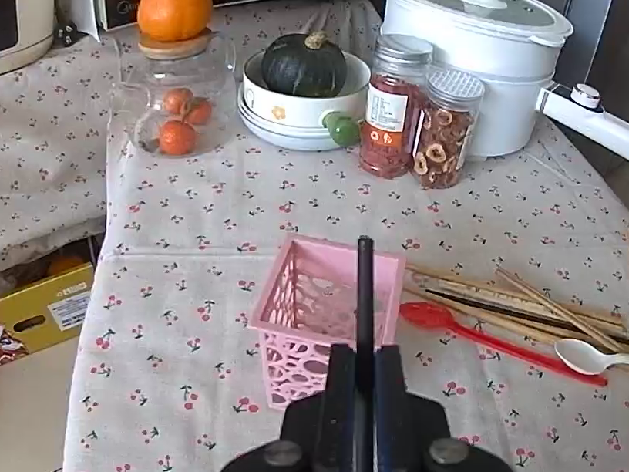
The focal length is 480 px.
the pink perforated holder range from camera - 33.6 cm
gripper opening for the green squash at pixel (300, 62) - 9.7 cm
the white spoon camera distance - 36.2 cm
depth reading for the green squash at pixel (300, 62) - 49.0 cm
